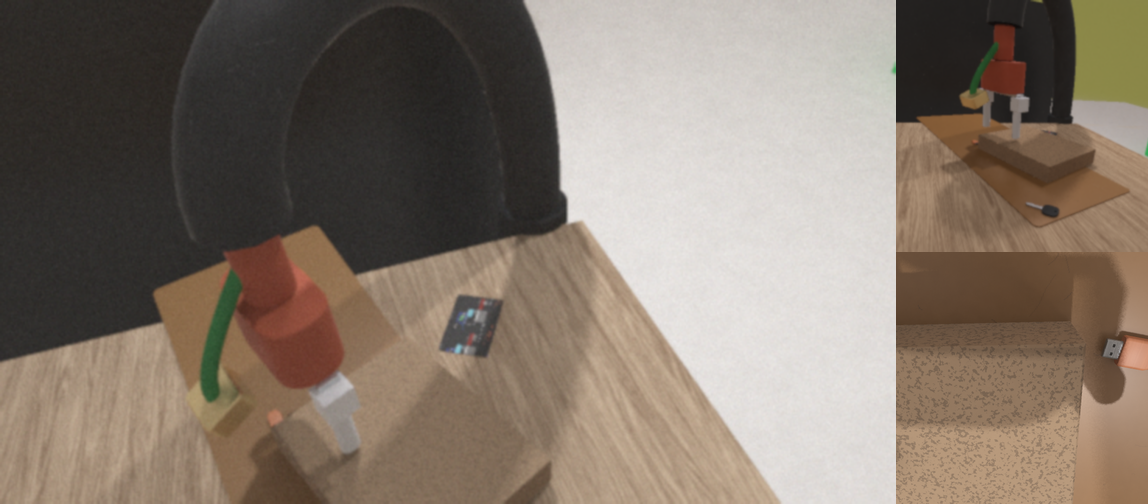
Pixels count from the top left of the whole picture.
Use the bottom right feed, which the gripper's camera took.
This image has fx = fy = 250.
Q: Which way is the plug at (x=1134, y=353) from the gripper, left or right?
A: right
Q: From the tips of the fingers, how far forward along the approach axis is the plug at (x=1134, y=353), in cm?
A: 3.2cm
